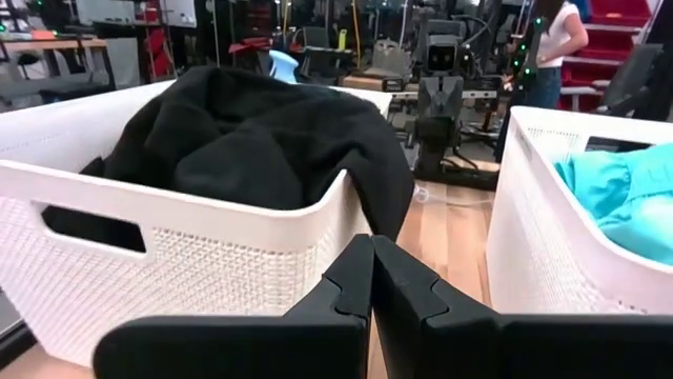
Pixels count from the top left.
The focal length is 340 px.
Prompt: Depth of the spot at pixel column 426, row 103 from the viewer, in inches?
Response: 20.9 inches

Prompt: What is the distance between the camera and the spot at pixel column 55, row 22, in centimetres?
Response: 310.3 centimetres

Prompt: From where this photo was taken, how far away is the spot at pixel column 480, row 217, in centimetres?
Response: 62.8 centimetres

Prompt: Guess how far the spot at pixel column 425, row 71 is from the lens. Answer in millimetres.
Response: 556 millimetres

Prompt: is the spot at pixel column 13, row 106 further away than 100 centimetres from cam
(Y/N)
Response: Y

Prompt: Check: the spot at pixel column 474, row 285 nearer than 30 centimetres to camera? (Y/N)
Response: N

